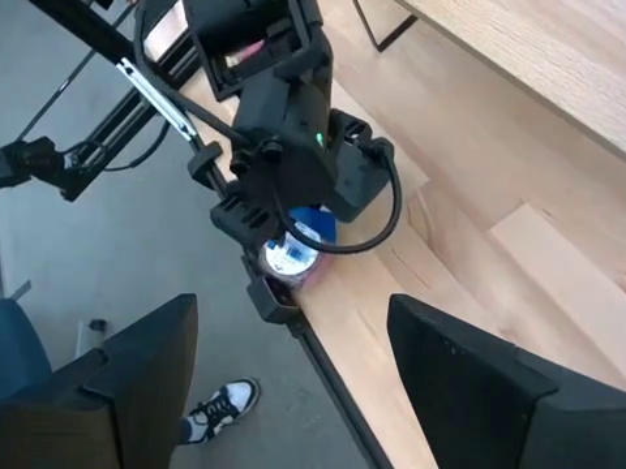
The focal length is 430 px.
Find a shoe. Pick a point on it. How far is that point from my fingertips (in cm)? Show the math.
Where the fingertips would meet: pixel (297, 309), depth ≈ 10.9 cm
Shoe: pixel (218, 412), depth ≈ 137.3 cm
Ahead = object depth − fingertip depth = 137.3 − 10.9 = 126.4 cm
Right of the fingertips ≈ -13.2 cm
Down from the fingertips ≈ 54.9 cm
Distance = √(ahead² + right² + down²) = √(126.4² + (-13.2)² + 54.9²) = 138.4 cm
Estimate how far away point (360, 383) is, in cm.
42.3
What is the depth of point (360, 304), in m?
0.45
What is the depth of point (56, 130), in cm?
259.3
